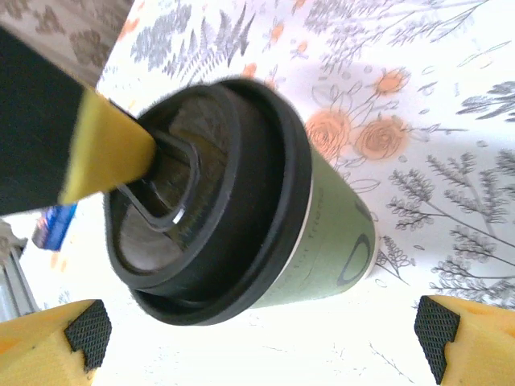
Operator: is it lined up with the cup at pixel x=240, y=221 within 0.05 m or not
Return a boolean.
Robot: true
